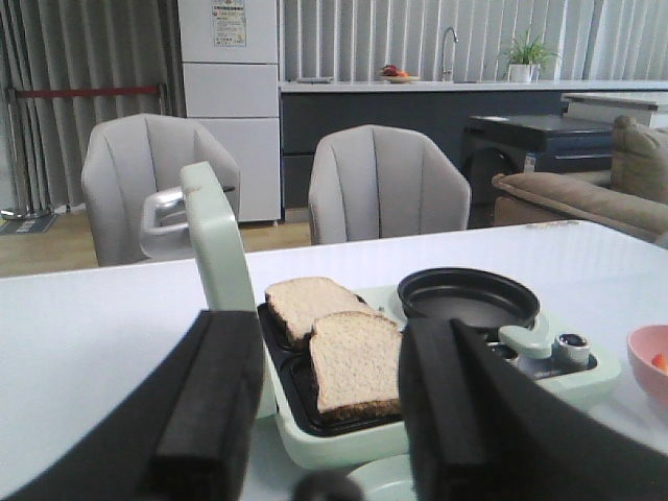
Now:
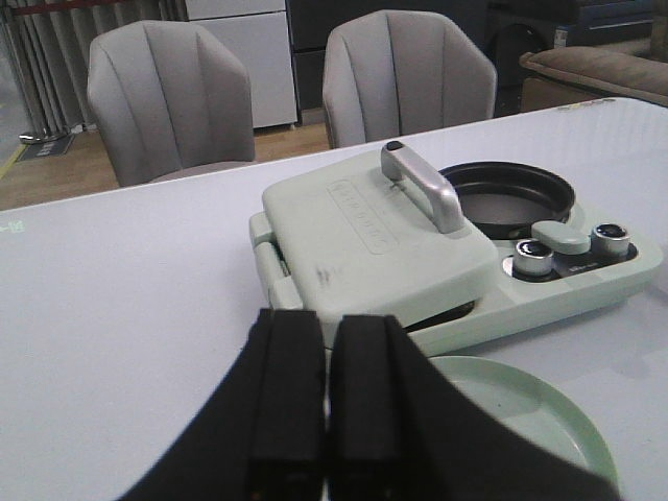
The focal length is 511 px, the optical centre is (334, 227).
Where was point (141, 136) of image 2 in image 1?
[127, 220]
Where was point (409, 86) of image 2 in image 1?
[390, 194]
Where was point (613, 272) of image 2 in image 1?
[574, 380]
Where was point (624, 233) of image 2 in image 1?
[584, 343]
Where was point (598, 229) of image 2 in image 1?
[561, 337]
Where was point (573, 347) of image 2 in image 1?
hidden
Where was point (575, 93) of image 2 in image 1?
[542, 214]
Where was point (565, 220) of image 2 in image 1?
[530, 327]
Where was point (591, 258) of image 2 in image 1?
[554, 365]
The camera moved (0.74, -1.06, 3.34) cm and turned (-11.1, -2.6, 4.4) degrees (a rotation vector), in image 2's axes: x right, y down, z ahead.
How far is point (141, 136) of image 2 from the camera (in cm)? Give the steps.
Match in image 1: (127, 220)
Lens distortion: small
With the camera's turn undone = (127, 220) rotated by (11.1, 2.6, -4.4) degrees = (146, 136)
Parallax in x = 146 − 141 = 5 px, too small to triangulate
Depth ≈ 161.9 cm
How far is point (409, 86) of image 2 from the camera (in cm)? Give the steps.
Match in image 1: (390, 194)
Lens distortion: small
With the camera's turn undone = (390, 194) rotated by (11.1, 2.6, -4.4) degrees = (409, 86)
Parallax in x = 409 − 409 = 0 px, too small to triangulate
Depth ≈ 144.0 cm
